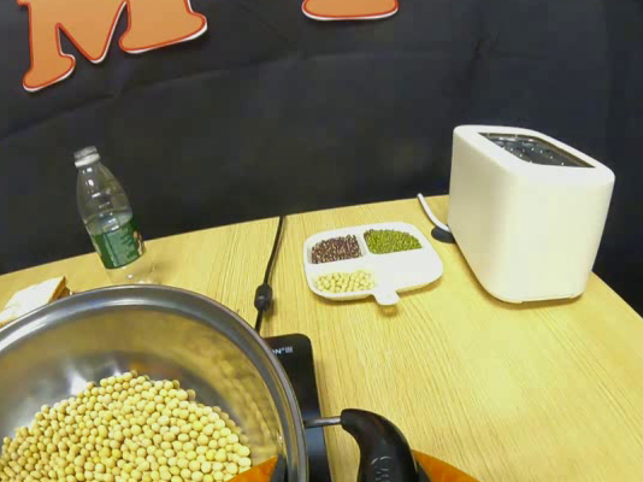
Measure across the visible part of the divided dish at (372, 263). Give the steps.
Actual span ≈ 16.8 cm
Edges: (305, 274), (440, 258)
Span in pixels = √((440 − 305)² + (274 − 258)²) = 136 px
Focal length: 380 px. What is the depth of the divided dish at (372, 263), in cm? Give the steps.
Distance from the camera = focal length × actual span / span in pixels = 380 × 16.8 / 136 = 46.9 cm
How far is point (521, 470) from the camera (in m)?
0.234
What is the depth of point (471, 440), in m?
0.265
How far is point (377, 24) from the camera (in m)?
0.501
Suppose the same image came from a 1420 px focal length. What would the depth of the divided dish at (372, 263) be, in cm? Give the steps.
Distance from the camera = focal length × actual span / span in pixels = 1420 × 16.8 / 136 = 175.4 cm
